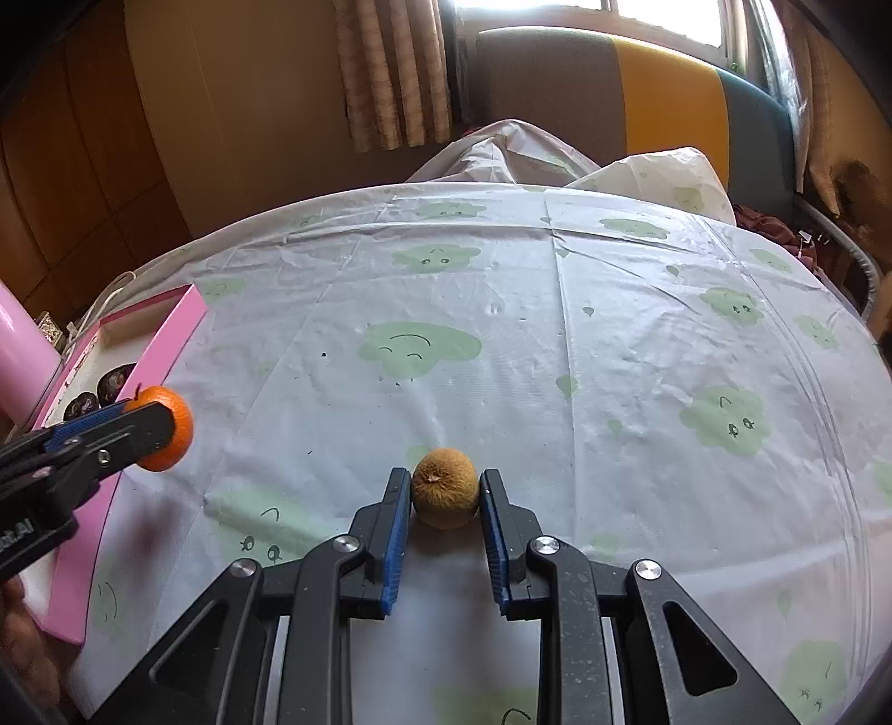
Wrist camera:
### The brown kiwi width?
0.9 inches.

